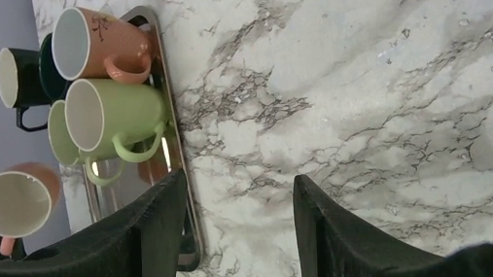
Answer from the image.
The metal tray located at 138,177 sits 43.2 centimeters from the gripper's fingertips.
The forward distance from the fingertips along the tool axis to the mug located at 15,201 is 15.9 centimeters.
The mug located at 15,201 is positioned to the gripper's left.
